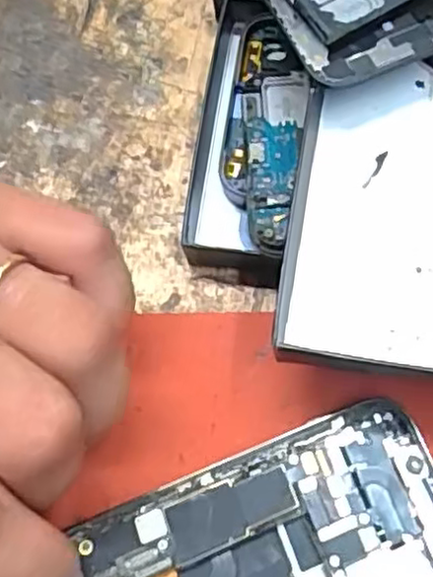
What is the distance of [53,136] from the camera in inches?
9.98

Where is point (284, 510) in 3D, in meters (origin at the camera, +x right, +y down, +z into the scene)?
(0.019, 0.060, 0.190)

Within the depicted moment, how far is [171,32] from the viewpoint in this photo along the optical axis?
26.5 centimetres

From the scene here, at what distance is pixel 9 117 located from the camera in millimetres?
260

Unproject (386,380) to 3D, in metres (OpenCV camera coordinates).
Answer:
(0.051, 0.027, 0.201)

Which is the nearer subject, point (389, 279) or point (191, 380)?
point (389, 279)

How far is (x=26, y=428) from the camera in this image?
0.157m

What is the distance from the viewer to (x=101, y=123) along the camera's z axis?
25.5cm

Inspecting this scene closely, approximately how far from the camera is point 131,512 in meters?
0.195

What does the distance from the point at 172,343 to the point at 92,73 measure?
112 millimetres

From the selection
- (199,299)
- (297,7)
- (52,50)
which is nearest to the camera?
(297,7)

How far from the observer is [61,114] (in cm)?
25.8

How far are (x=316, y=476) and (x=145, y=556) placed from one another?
0.163ft

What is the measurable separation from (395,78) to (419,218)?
0.150ft

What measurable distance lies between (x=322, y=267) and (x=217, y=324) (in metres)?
0.040

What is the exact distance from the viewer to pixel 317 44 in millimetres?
200

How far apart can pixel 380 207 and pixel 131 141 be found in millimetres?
98

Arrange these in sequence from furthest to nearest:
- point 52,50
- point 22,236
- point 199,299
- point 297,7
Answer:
point 52,50, point 199,299, point 297,7, point 22,236

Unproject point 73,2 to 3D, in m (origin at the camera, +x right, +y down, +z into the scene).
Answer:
(-0.055, -0.113, 0.276)

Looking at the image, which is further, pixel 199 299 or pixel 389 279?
pixel 199 299

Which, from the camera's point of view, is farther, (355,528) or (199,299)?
(199,299)

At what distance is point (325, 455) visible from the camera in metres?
0.195
